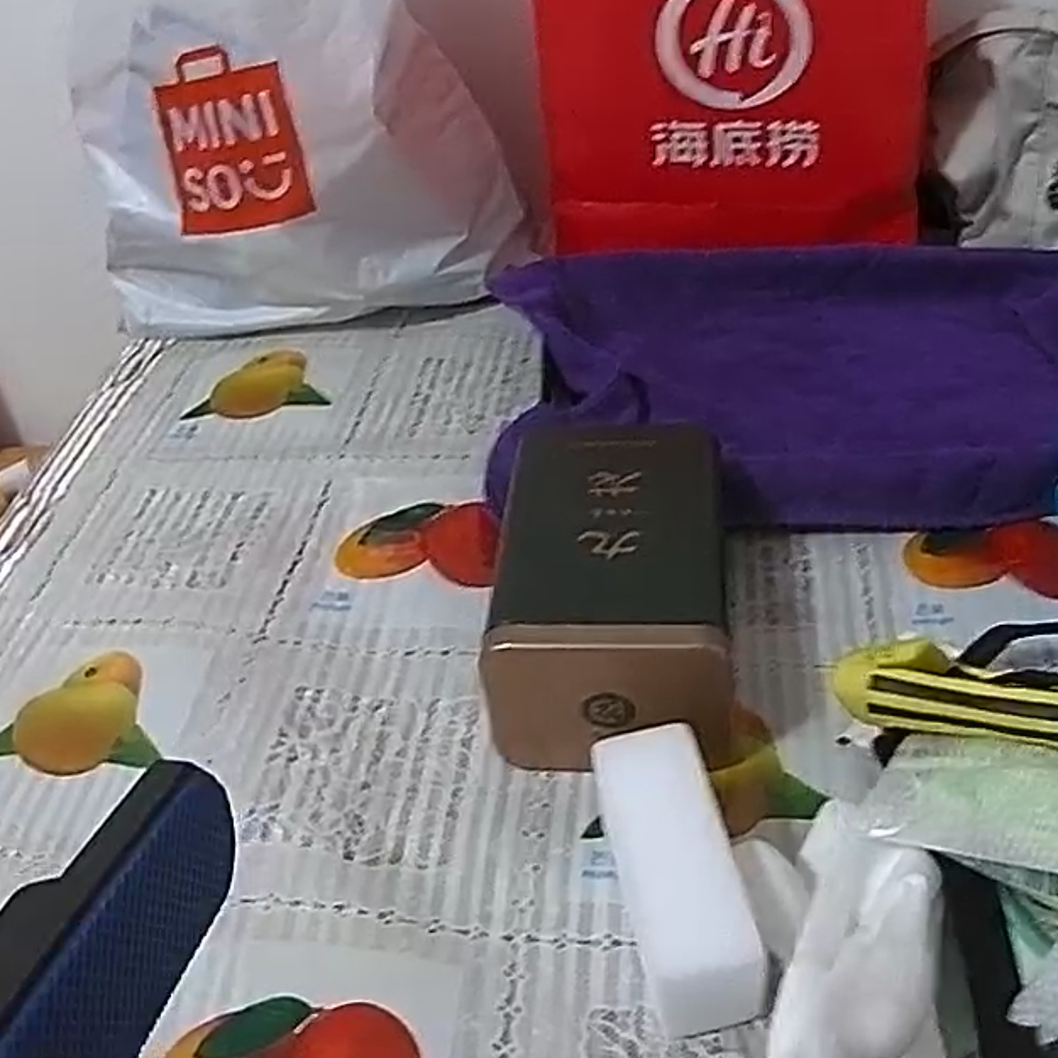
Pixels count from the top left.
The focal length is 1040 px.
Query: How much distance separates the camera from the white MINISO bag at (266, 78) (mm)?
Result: 474mm.
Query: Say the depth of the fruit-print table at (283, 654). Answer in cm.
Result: 39.0cm.
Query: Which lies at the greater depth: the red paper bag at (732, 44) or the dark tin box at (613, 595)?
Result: The red paper bag.
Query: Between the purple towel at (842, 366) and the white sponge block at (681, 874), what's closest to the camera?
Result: The white sponge block.
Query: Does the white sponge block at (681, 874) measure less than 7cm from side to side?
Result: Yes.
